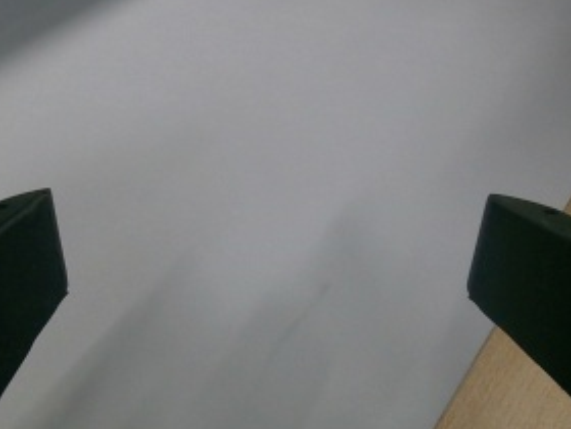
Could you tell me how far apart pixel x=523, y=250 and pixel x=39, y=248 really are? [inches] Looks like 3.3 inches.
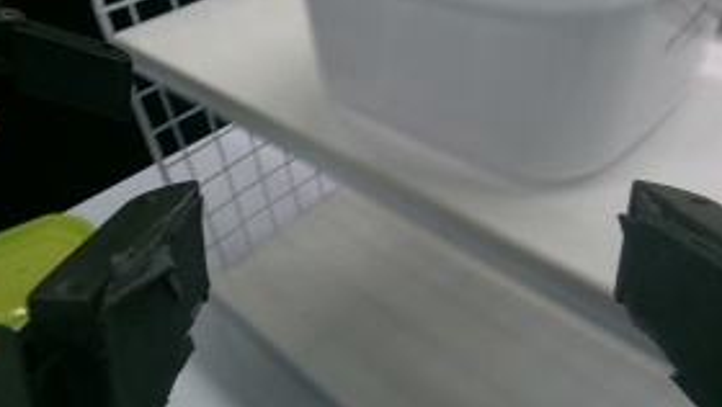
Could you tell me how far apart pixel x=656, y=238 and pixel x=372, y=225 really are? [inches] Looks like 13.7 inches.
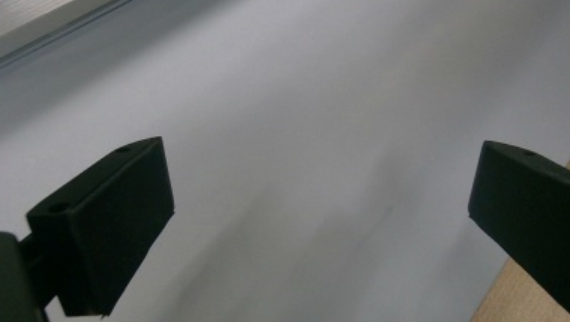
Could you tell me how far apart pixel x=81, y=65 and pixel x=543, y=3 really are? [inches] Looks like 10.9 inches.
